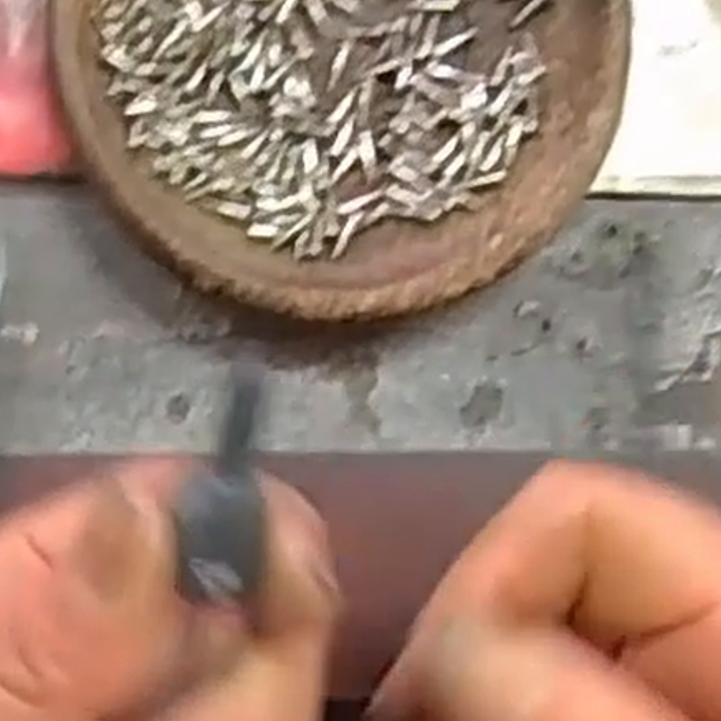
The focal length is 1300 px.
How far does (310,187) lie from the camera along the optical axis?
0.262 metres

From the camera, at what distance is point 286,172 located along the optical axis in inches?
10.28

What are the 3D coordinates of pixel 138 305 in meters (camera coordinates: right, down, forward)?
(-0.046, -0.012, 0.265)

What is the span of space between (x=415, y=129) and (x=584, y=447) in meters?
0.076

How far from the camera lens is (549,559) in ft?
0.655

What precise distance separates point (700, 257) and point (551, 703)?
133 millimetres

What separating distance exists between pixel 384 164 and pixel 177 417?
2.64 inches

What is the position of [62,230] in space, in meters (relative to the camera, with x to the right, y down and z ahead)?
(-0.062, -0.027, 0.264)

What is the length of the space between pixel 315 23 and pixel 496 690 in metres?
0.144

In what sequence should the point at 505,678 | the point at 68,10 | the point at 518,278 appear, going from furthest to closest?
the point at 518,278 → the point at 68,10 → the point at 505,678

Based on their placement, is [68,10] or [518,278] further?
[518,278]

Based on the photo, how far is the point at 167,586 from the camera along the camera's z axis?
0.567 feet

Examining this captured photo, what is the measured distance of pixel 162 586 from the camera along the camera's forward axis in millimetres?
173

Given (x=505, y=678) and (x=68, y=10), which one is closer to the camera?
(x=505, y=678)

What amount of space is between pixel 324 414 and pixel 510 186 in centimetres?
6.0

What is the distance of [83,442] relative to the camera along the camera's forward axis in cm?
26.3

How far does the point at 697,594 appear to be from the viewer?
197mm

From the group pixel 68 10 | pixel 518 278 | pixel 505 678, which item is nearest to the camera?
pixel 505 678

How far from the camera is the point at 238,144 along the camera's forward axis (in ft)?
0.853

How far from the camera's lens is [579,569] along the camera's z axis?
20.0cm

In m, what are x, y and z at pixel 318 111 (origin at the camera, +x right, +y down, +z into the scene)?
(-0.009, -0.051, 0.266)

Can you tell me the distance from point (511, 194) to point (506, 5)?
4.0 cm
